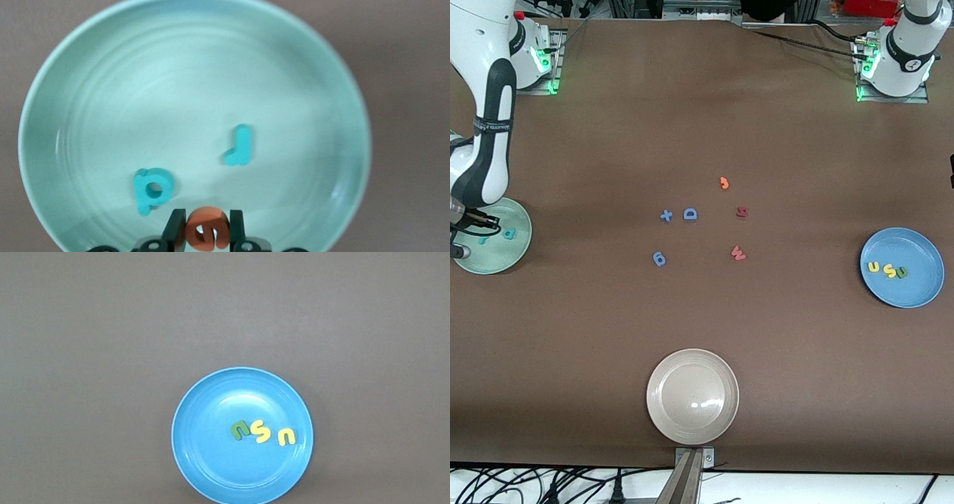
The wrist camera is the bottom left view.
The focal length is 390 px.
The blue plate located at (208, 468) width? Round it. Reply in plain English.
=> The width across the blue plate located at (208, 468) works out to 20 cm.
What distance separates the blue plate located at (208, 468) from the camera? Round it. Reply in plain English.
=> Along the camera's viewing axis, the blue plate located at (208, 468) is 56 cm out.
